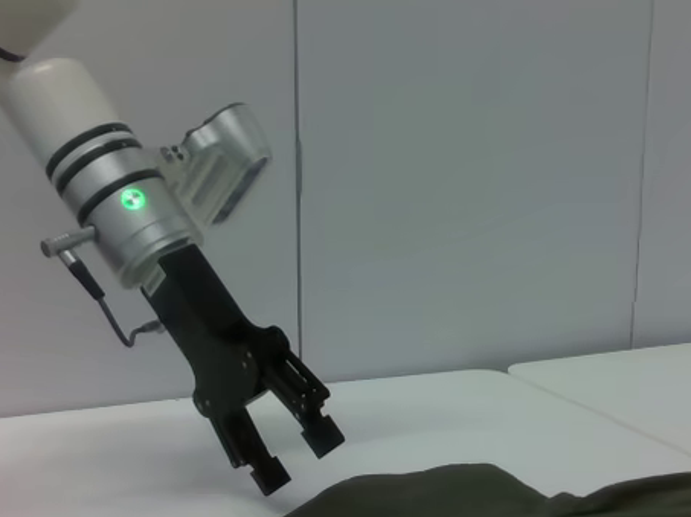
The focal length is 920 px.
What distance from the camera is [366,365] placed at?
90.3 centimetres

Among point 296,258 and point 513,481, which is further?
point 296,258

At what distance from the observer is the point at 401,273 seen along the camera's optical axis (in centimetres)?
90.8

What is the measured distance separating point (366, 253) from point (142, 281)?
0.35 meters

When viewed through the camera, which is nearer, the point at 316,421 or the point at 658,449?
the point at 316,421

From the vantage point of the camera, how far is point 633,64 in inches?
38.45

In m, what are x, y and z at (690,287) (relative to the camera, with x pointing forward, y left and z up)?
(1.051, -0.396, -0.033)

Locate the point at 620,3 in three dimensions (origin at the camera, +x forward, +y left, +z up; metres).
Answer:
(0.958, -0.284, 0.263)

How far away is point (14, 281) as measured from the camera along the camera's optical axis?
76.7 cm

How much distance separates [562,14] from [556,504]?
55.3 centimetres

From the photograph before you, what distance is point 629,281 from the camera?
1018 mm

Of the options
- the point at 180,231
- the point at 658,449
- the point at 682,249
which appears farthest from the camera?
the point at 682,249

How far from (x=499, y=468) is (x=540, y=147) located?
0.42 m

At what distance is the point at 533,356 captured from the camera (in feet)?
3.22

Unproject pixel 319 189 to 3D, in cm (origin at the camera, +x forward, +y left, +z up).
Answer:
(86.4, 2.4, 6.4)

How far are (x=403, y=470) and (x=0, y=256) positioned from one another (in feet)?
1.21

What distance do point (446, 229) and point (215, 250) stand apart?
235 millimetres

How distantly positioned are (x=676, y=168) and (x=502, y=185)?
223 mm

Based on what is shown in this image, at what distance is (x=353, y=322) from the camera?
89.3cm

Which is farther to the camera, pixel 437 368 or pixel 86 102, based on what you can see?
pixel 437 368

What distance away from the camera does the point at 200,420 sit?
768mm

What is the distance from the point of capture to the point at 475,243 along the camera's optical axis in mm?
936

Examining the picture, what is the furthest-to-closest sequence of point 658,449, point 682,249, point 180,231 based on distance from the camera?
point 682,249 → point 658,449 → point 180,231
